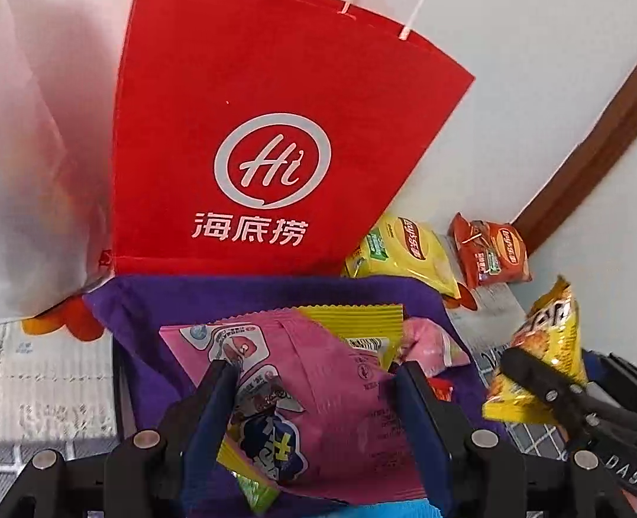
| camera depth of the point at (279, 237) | 311 mm |
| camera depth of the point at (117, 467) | 59 mm |
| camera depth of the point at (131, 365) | 246 mm |
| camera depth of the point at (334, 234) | 327 mm |
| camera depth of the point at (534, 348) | 170 mm |
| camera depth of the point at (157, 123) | 196 mm |
